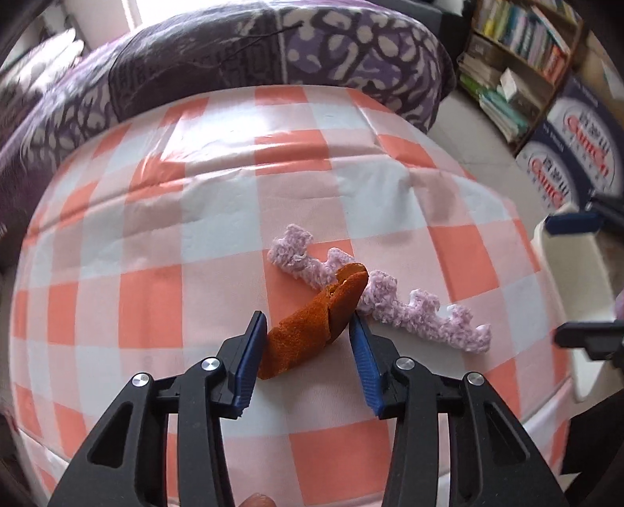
does the camera sit more than 80mm from the surface at [148, 164]
Answer yes or no.
Answer: Yes
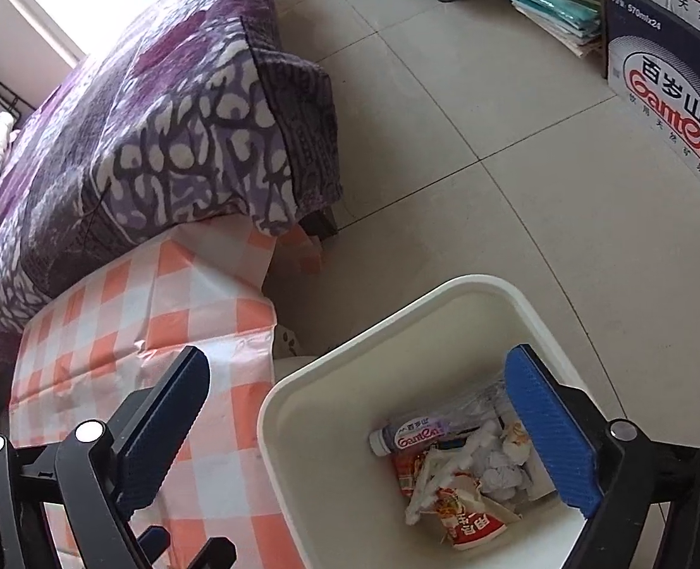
does the camera sit more than 540mm from the surface at [505, 420]
Answer yes or no.
Answer: No
